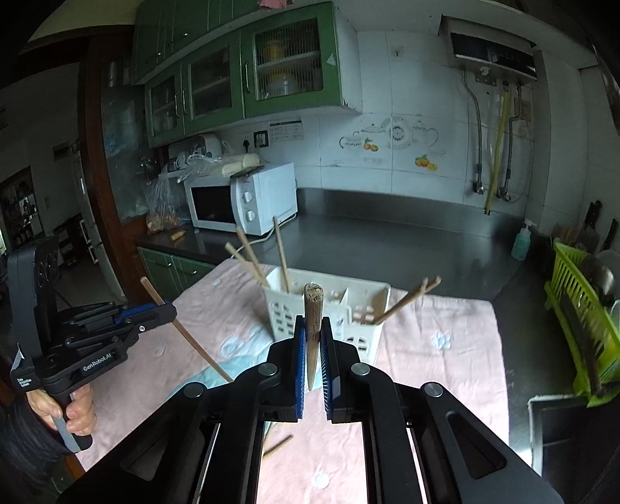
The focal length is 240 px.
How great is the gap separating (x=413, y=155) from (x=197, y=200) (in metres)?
0.971

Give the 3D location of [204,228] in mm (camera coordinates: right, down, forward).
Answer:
(-509, -173, 1071)

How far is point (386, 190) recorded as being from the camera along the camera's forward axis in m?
0.987

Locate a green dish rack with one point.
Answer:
(581, 318)

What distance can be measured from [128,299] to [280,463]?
1608 millimetres

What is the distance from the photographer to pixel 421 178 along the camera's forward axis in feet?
2.932

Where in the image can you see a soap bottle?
[521,237]

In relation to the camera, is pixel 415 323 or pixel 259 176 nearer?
pixel 415 323

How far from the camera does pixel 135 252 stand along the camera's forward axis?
3.660ft

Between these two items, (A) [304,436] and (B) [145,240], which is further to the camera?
(B) [145,240]

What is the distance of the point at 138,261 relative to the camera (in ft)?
3.741

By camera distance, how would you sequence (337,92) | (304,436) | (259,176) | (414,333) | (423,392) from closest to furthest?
(423,392) < (304,436) < (414,333) < (337,92) < (259,176)

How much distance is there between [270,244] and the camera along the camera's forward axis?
0.870 meters

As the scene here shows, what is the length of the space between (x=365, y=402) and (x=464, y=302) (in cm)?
56.6

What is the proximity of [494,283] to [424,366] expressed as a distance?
1.404ft

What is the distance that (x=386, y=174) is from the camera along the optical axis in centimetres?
95.0

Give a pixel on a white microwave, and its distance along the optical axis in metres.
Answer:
(240,202), 0.863 metres

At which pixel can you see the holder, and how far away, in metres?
(360, 330), 0.339 metres

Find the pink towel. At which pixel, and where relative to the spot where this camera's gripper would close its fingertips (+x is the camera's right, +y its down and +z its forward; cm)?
[446, 349], offset (26.6, 13.1, 26.0)

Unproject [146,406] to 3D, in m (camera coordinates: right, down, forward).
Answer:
(-0.296, 0.260, 0.301)

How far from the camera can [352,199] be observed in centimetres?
105.5

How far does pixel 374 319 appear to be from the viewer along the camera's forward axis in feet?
1.095
